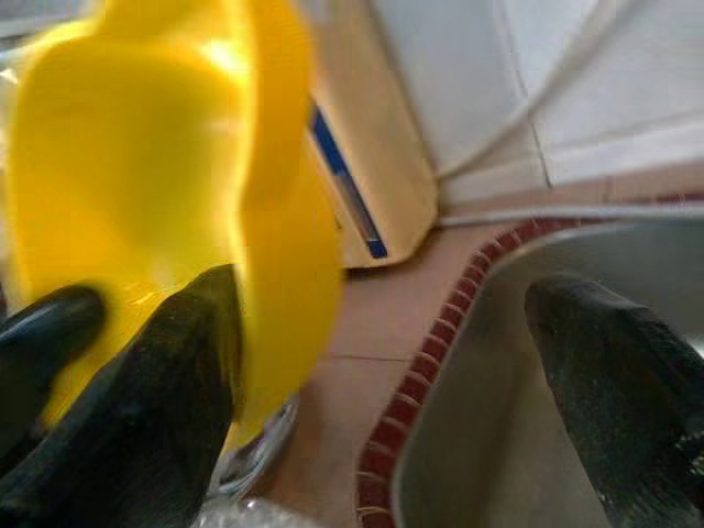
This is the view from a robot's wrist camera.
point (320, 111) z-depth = 0.349 metres
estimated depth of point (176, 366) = 0.063 metres
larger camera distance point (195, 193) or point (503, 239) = Point (503, 239)
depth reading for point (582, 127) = 0.405 metres
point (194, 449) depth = 0.068 metres
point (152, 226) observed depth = 0.149 metres
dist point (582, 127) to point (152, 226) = 0.397 metres
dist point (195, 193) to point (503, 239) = 0.324 metres
